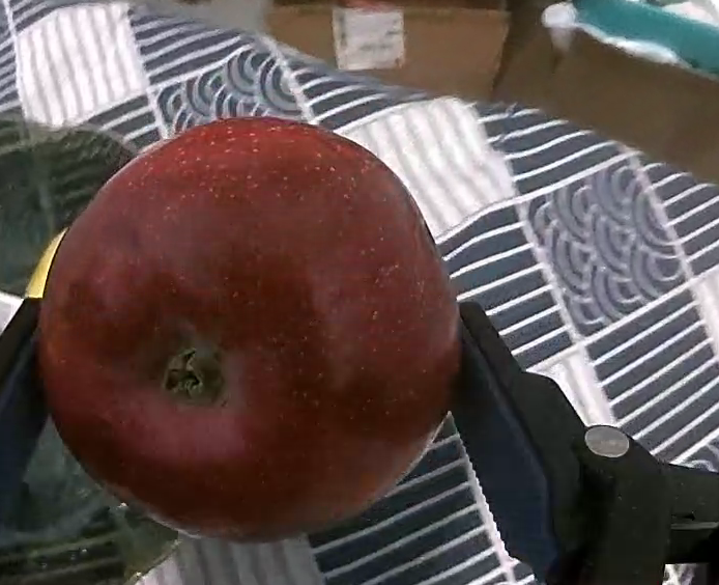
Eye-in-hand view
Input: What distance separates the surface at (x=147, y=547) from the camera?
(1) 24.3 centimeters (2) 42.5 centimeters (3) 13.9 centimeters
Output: (1) 24.3 centimeters
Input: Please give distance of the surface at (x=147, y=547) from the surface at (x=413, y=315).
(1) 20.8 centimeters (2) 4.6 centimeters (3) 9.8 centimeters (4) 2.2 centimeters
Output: (1) 20.8 centimeters
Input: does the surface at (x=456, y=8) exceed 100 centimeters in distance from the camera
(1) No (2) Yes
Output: (1) No
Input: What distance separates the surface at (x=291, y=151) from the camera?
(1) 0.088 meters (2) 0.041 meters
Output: (1) 0.088 meters
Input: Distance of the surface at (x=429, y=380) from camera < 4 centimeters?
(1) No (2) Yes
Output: (1) No
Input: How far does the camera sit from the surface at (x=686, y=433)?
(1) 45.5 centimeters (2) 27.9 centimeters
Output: (2) 27.9 centimeters
